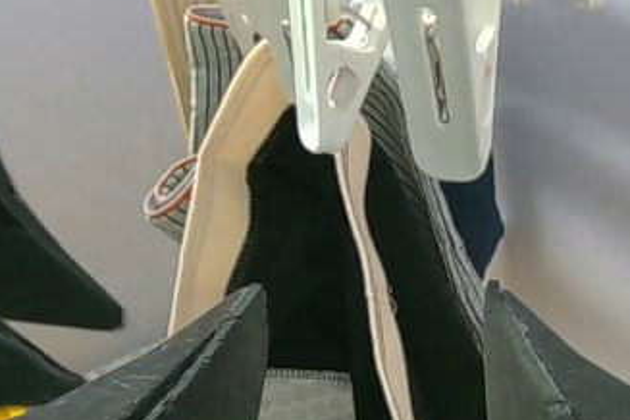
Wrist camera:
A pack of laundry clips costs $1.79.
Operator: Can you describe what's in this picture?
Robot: Dark gripper fingers reach toward hanging fabric, including a black piece with a beige band and some striped grey cloth, with white plastic clips above.
Operator: How far should you strafe to line up with the white clip at (328,72) in millimetres?
Robot: left 13
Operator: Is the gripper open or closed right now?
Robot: The gripper is open.
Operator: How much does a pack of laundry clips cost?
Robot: A pack costs $1.79.
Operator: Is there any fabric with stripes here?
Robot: Yes, there is.
